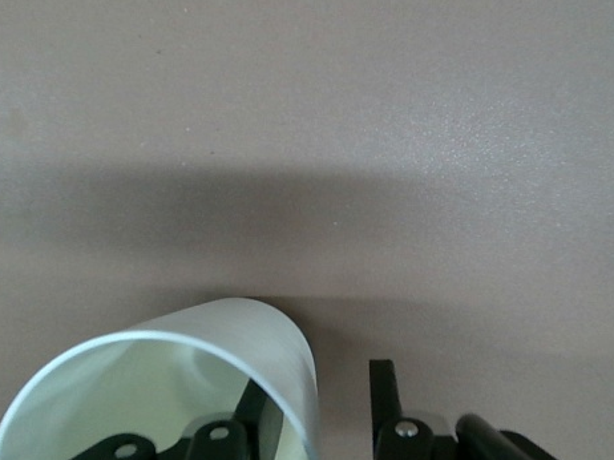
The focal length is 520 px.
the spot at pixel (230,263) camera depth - 19.5 centimetres
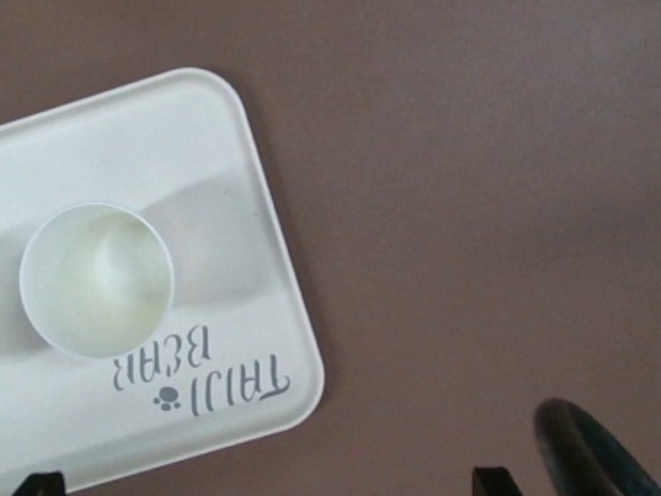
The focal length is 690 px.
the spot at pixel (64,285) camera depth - 38.6 centimetres
